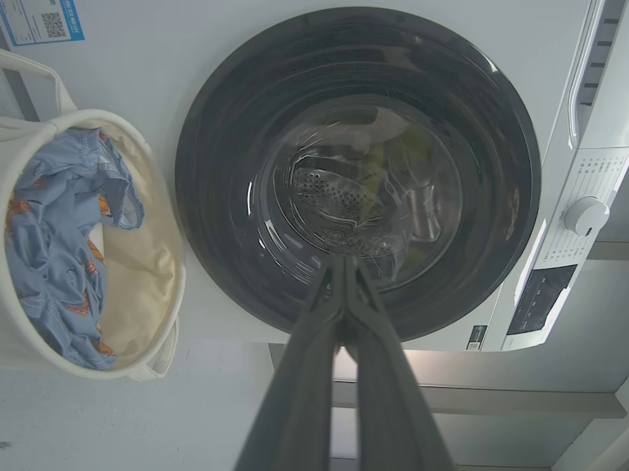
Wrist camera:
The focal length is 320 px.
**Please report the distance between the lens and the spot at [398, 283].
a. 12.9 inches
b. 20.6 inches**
b. 20.6 inches

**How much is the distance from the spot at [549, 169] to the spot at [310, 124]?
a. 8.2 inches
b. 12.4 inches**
b. 12.4 inches

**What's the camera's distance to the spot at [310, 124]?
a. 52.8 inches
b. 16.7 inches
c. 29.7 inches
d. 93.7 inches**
b. 16.7 inches

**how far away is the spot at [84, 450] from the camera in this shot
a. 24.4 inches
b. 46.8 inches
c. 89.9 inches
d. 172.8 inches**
a. 24.4 inches

